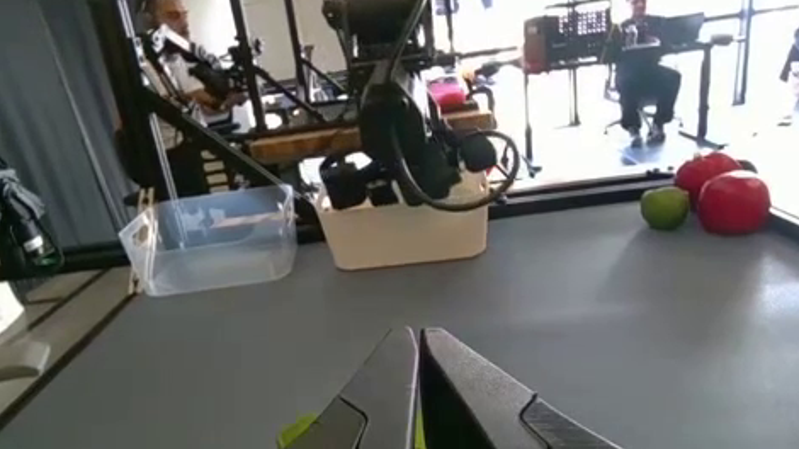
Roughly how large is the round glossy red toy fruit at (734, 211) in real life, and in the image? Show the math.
True span: about 6.3 cm
Opposite edges: (734, 172), (734, 233)
Span in the image = 233 - 172 = 61 px
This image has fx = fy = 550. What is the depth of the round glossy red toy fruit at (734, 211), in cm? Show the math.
Depth = focal length * true span / span in the image = 550 * 6.3 / 61 = 56.8 cm
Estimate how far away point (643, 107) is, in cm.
317.7
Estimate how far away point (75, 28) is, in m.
2.314
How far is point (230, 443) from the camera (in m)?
0.394
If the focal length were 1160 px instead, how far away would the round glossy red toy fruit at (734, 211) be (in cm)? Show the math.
Depth = focal length * true span / span in the image = 1160 * 6.3 / 61 = 119.8 cm
